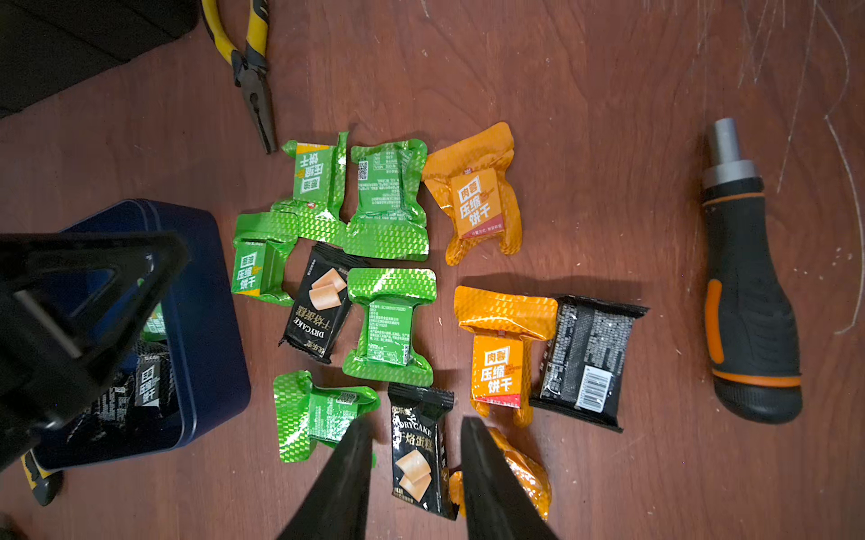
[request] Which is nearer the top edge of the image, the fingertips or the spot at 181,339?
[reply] the spot at 181,339
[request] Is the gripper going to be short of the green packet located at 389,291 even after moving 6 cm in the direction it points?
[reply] yes
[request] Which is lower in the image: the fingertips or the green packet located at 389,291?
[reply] the fingertips
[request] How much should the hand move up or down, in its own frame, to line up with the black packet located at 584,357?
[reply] 4.2 cm down
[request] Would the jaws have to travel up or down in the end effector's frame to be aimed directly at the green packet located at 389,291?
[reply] down
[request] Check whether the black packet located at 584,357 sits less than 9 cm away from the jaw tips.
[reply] no
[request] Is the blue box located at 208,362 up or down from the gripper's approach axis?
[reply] down
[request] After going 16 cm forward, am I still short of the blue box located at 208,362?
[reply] no
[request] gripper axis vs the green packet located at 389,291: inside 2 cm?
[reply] no
